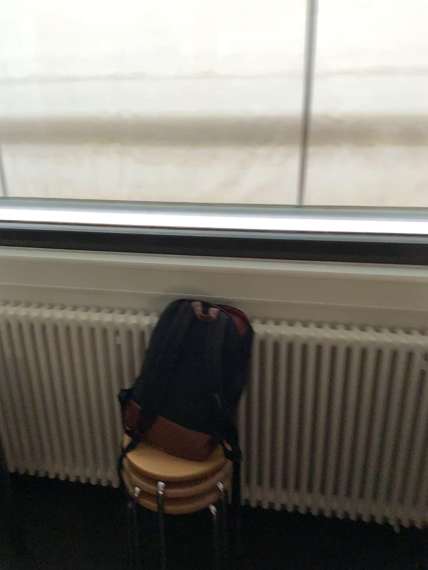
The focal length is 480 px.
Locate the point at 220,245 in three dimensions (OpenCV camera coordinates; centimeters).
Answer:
(3, -11, 161)

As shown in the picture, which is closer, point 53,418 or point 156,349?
point 156,349

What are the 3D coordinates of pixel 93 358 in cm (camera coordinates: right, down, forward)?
(-43, 29, 172)

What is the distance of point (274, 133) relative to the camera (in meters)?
1.65

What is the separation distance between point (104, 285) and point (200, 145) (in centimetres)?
61

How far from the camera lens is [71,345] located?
1713mm

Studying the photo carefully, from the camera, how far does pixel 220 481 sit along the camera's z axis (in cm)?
152

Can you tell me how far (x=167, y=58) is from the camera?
64.5 inches

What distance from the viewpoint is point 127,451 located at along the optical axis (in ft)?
4.79

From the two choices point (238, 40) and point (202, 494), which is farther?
point (238, 40)

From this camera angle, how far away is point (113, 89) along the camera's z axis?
172 centimetres

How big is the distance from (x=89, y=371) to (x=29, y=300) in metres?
0.36

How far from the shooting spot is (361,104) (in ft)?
5.06

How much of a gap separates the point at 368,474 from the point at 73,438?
1121 millimetres

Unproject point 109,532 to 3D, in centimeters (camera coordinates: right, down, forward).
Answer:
(-39, 96, 181)

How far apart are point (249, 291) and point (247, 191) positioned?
16.1 inches

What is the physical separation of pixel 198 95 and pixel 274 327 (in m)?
0.84

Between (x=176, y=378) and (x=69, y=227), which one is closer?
(x=176, y=378)

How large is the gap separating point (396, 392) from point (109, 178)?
1.29 m

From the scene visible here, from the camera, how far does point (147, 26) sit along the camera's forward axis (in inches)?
63.4

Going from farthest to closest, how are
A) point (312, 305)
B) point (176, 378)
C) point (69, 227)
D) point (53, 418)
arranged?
point (53, 418)
point (69, 227)
point (312, 305)
point (176, 378)

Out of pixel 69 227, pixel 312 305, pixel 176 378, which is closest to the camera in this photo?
pixel 176 378

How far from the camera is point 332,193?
5.58 feet
